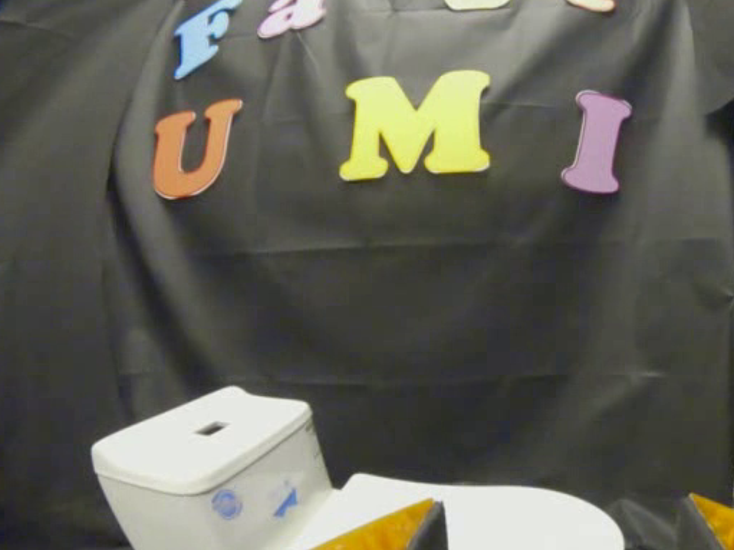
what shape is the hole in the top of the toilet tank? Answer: roughly rectangular
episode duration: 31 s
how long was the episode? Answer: 31 s
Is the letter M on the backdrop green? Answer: No, the M is yellow.
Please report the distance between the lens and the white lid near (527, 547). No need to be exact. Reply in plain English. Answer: It's 47 centimeters away.
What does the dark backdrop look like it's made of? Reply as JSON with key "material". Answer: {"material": "fabric"}
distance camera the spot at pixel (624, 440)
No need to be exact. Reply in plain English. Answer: That's 98 centimeters.
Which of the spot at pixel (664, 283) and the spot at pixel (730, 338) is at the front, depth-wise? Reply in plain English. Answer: The spot at pixel (730, 338) is closer.
